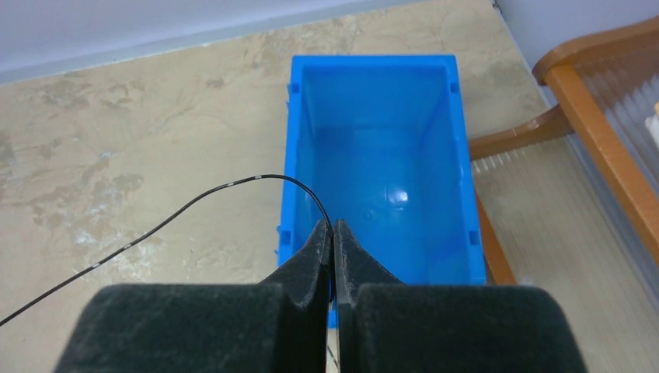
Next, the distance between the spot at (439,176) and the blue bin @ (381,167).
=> Approx. 8.4 cm.
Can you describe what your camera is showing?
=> I'm looking down past my black gripper and a thin dark cable at an empty blue plastic bin, with a mottled beige surface to its left and a brown wooden frame to its right.
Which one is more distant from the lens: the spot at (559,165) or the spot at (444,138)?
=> The spot at (559,165).
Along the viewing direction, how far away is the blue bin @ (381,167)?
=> Approx. 39.0 cm.
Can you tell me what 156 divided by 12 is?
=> It's 13.
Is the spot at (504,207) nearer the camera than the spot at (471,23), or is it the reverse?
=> The spot at (504,207).
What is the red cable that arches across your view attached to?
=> The cable arching across my view is black, not red, and I can't tell what it's attached to.
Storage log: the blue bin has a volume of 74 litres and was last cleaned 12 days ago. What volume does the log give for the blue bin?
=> The log gives its volume as 74 litres.
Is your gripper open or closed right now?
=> My gripper looks closed.
